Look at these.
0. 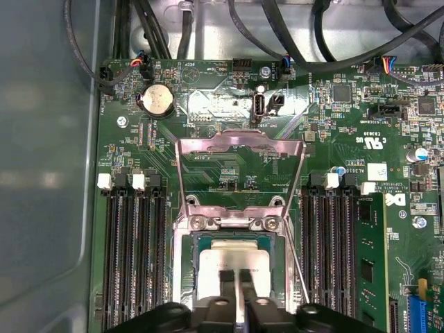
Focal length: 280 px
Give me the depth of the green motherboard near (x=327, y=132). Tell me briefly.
The green motherboard near (x=327, y=132) sits about 0.182 m away.
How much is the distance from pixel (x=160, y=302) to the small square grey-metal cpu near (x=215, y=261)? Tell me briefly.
~0.044 m
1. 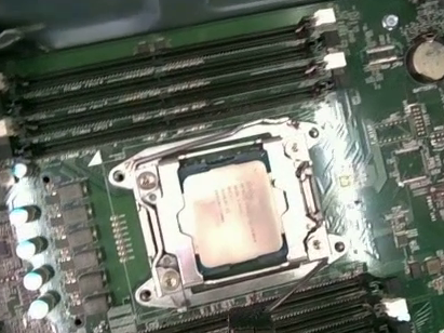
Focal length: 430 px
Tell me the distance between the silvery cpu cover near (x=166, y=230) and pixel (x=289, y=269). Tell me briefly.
Just about 0.061 m.
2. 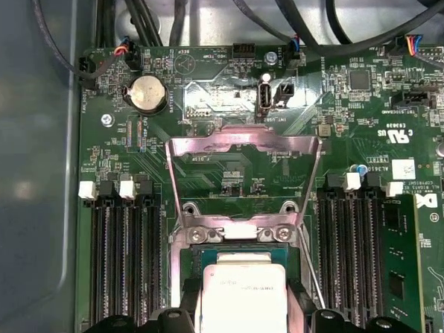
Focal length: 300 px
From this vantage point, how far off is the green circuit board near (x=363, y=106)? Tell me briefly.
Depth: 0.170 m.
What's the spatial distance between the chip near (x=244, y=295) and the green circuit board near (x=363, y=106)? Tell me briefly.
approx 0.124 m
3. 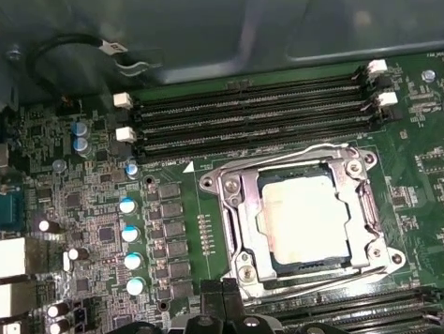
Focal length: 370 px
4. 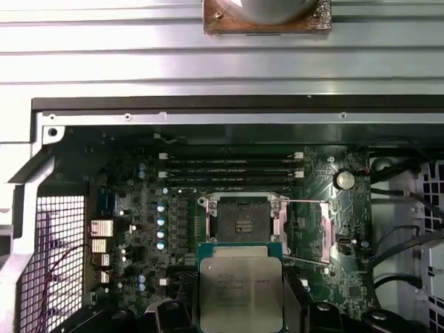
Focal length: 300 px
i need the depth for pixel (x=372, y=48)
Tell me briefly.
Maybe 0.359 m.
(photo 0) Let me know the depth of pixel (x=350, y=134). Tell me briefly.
0.182 m.
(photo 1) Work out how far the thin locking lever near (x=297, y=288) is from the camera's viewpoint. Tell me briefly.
0.202 m or so.
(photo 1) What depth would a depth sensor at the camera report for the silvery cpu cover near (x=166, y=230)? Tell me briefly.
It's 0.193 m away.
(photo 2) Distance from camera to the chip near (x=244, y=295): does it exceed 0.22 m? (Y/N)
N
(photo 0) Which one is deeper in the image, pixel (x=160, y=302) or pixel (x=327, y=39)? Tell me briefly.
I think pixel (x=327, y=39).
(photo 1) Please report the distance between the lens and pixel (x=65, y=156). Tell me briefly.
Looks like 0.196 m.
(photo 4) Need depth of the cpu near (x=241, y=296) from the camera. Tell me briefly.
0.149 m or so.
